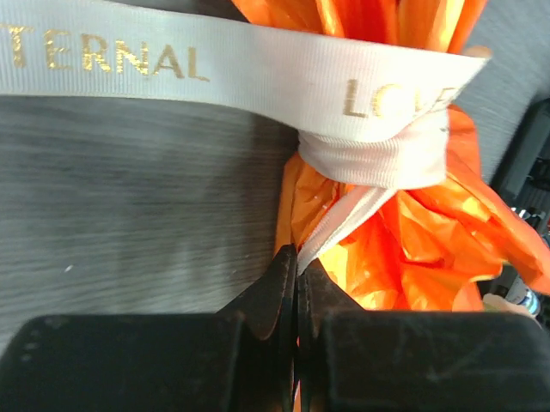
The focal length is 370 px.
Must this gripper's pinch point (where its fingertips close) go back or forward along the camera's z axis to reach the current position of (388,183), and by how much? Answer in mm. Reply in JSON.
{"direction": "back", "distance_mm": 32}

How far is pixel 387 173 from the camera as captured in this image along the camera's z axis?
0.116m

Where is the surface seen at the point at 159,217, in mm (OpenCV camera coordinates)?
(-41, 4, 136)

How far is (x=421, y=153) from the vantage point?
0.113 metres

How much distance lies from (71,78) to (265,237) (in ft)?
0.329

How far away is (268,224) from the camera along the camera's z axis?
173 mm

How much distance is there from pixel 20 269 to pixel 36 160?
3.3 cm

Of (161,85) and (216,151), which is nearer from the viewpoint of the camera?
(161,85)

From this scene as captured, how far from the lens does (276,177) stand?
0.543 feet

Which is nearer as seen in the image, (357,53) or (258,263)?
(357,53)

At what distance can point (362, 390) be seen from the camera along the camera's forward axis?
0.029 metres

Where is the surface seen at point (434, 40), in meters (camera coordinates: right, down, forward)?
(0.044, -0.046, 0.099)

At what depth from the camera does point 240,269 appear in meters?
0.171

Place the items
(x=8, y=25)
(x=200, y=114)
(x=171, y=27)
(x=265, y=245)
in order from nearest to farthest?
(x=8, y=25) → (x=171, y=27) → (x=200, y=114) → (x=265, y=245)

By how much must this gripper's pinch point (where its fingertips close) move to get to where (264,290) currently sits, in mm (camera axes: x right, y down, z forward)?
(-10, 3, -54)

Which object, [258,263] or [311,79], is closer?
[311,79]

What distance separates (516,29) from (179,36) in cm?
29.2

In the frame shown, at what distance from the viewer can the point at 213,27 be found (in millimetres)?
111

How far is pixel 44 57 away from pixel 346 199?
9.4 centimetres

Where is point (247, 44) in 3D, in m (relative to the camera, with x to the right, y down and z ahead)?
(-0.008, -0.047, 0.108)

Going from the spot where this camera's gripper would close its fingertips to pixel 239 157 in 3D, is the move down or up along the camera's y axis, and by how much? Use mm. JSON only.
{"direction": "up", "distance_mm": 38}

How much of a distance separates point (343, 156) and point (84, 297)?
0.321 ft

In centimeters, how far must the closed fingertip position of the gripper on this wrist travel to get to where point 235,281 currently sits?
3.8

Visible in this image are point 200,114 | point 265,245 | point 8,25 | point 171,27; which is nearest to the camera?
point 8,25

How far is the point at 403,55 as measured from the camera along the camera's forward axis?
91 mm

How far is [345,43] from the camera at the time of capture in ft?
0.303
